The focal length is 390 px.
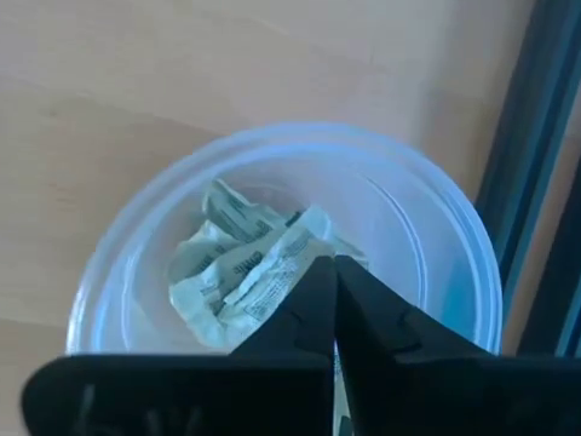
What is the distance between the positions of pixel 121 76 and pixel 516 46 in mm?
181

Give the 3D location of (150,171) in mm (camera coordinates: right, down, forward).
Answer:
(-58, -19, 162)

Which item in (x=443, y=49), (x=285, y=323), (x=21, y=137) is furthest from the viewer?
(x=443, y=49)

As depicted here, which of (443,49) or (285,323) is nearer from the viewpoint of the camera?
(285,323)

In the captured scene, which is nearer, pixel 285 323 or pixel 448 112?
pixel 285 323

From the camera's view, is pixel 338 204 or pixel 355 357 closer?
pixel 355 357

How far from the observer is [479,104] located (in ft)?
0.623

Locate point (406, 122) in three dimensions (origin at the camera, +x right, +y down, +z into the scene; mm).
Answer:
(54, -44, 183)

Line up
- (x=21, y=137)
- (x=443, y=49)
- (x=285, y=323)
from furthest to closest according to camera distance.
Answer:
(x=443, y=49)
(x=21, y=137)
(x=285, y=323)

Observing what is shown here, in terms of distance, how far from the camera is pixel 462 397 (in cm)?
3.9

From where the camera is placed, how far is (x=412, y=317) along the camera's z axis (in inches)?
2.79

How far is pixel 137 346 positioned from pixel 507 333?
0.188 metres

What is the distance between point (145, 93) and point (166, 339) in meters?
0.105

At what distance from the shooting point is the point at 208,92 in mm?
162

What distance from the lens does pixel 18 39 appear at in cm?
14.5

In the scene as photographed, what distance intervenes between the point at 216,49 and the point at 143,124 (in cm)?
4.3

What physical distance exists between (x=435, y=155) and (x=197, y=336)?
135mm

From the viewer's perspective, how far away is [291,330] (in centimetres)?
6.5

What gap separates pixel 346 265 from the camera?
0.098m

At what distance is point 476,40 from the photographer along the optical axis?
185 millimetres

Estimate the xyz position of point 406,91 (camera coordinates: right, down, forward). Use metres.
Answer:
(0.053, -0.058, 0.181)

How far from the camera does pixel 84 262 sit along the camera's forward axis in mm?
162

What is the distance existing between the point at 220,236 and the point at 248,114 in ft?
0.177
